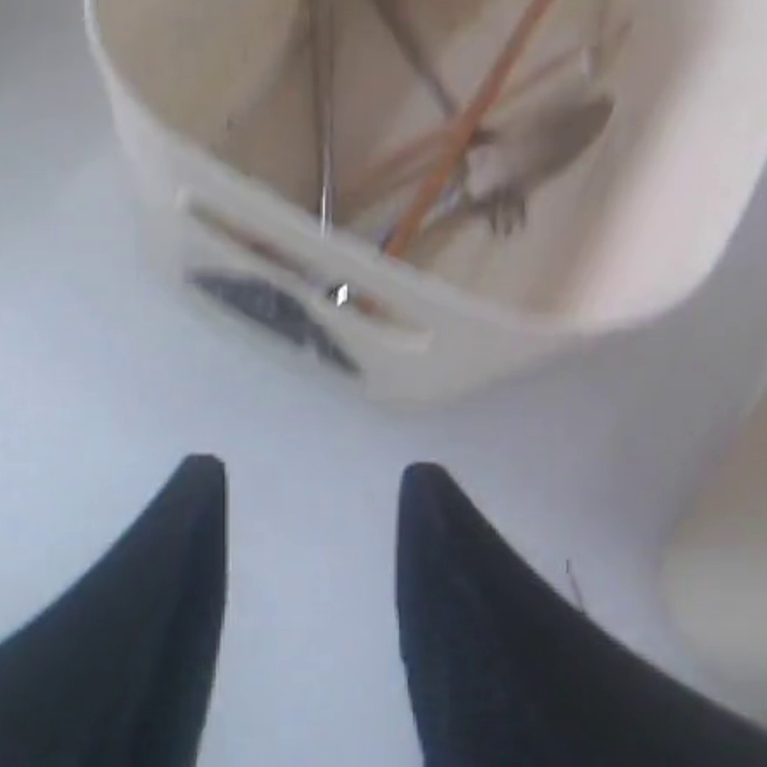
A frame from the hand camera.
### How much space is there between your fingertips and the square bin at pixel column 750, row 545? Tell me briefly.
approx 228mm

### Is 200mm more than the distance from the fingertips to the steel fork at pixel column 513, row 196?
nope

### With a tolerance of 10mm, is the gripper pointed at the slim steel utensil at pixel column 322, row 109?
nope

